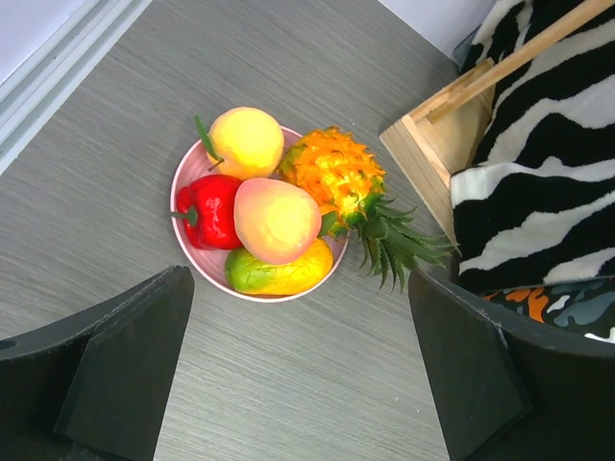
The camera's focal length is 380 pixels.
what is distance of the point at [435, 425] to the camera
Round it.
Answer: 46cm
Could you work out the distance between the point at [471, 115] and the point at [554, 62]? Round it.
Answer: 16cm
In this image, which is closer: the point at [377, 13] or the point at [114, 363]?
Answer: the point at [114, 363]
